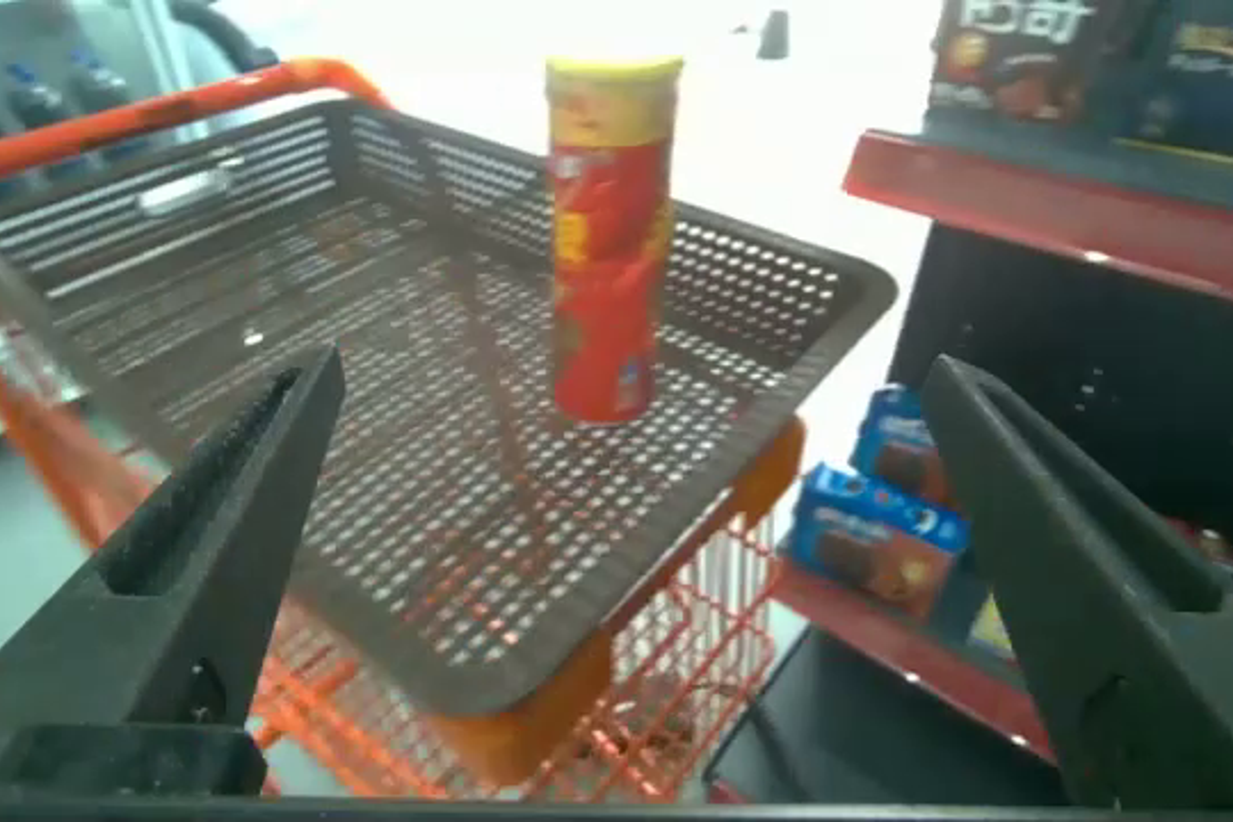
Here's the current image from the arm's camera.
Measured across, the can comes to six centimetres.
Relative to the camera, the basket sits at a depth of fifty-nine centimetres.
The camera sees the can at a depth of thirty-six centimetres.
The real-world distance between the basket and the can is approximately forty centimetres.
